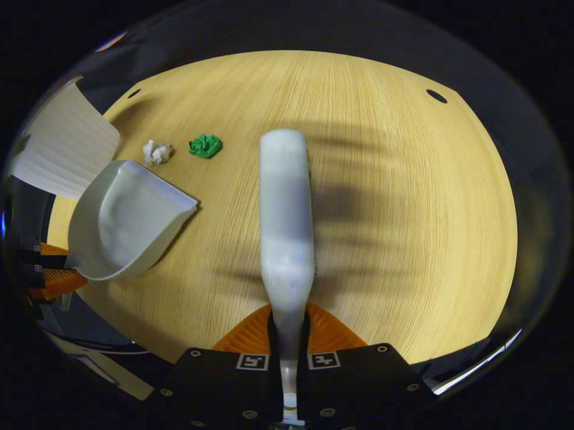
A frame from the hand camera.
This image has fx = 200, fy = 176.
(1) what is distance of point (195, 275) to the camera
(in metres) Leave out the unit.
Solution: 0.175
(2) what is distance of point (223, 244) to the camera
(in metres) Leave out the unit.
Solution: 0.181
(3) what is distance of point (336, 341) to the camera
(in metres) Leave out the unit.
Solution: 0.079
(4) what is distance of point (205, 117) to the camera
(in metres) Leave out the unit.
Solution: 0.227
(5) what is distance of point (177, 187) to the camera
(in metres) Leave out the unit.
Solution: 0.204
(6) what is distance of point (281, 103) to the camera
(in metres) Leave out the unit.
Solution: 0.225
